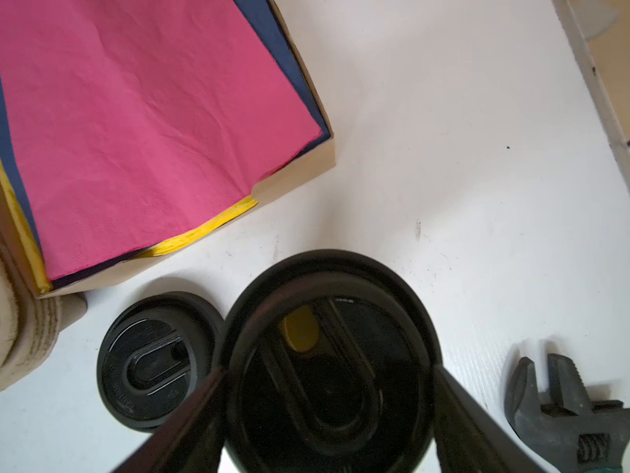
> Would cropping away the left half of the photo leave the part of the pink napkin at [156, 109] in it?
no
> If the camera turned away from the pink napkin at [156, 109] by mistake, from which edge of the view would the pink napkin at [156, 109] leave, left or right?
left
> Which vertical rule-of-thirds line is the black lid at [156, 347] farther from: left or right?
right
